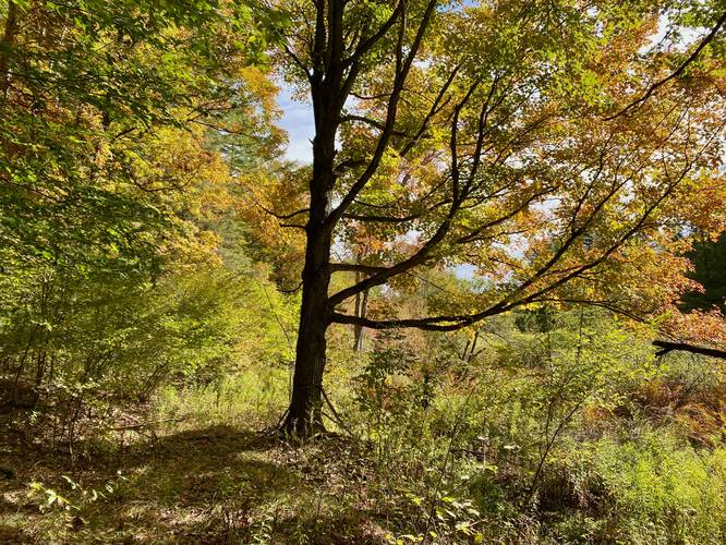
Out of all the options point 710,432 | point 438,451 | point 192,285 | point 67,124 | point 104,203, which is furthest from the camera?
point 710,432

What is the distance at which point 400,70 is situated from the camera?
4.45 m

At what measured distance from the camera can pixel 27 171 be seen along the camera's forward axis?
296 cm

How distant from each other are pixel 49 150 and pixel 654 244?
7.56 meters

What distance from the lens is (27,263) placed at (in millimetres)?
4109

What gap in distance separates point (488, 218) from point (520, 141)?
1141mm

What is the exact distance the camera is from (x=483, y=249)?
20.1 ft

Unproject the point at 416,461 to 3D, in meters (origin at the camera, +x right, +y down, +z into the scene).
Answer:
(0.61, 2.15, 4.50)

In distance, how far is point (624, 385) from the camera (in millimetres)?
5656

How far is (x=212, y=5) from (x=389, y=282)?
15.3 feet

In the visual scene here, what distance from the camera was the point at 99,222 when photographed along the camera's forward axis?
335 centimetres

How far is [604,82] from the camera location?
4.81 meters

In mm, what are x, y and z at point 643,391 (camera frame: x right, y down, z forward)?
(9140, 3887, 12883)

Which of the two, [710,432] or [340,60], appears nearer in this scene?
[340,60]

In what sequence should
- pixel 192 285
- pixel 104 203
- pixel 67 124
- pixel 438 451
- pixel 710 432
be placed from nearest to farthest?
pixel 104 203 < pixel 67 124 < pixel 438 451 < pixel 192 285 < pixel 710 432

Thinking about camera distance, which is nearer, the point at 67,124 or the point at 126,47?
the point at 67,124

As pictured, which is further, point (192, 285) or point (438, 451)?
point (192, 285)

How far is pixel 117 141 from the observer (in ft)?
17.3

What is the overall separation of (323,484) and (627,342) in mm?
4551

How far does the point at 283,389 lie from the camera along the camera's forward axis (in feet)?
29.0

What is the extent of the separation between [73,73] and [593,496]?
753 cm

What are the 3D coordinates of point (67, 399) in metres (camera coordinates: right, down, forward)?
(-3.91, 1.68, 5.23)

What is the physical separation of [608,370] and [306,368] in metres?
3.83
